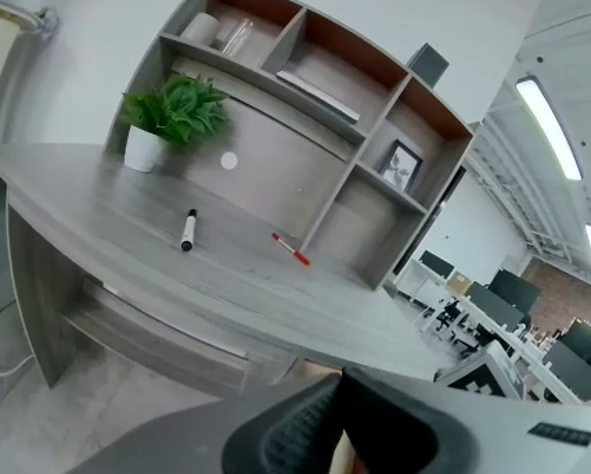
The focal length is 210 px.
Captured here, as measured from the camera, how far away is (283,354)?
0.283 metres

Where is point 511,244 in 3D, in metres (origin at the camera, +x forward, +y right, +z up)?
(3.063, 4.616, -0.020)

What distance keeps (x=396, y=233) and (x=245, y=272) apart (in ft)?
1.599

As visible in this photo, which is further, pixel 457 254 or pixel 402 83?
pixel 457 254

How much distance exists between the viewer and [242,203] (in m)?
0.654

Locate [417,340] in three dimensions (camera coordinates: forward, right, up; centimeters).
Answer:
(38.8, 27.4, -23.6)

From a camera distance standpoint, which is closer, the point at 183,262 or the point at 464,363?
the point at 464,363

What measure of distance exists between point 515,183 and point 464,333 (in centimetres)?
292.9

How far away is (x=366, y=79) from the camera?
1.766 ft

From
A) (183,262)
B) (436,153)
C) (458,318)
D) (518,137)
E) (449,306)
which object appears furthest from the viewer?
(449,306)

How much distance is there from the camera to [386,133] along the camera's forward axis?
578 mm

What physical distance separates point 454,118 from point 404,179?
0.231m

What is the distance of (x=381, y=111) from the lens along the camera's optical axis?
1.533 feet

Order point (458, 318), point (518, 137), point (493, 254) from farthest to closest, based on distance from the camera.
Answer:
point (493, 254), point (458, 318), point (518, 137)

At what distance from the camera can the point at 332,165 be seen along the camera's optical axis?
2.009 ft

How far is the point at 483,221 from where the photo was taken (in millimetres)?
3045

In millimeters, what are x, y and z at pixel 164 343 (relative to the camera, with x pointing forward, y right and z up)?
(566, -420, -311)

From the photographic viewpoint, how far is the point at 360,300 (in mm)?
458

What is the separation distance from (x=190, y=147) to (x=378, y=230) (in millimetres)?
650

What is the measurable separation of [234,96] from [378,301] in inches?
27.73

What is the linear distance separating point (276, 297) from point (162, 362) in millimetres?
497

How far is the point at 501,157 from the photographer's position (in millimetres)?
1949

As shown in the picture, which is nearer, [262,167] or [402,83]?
[402,83]
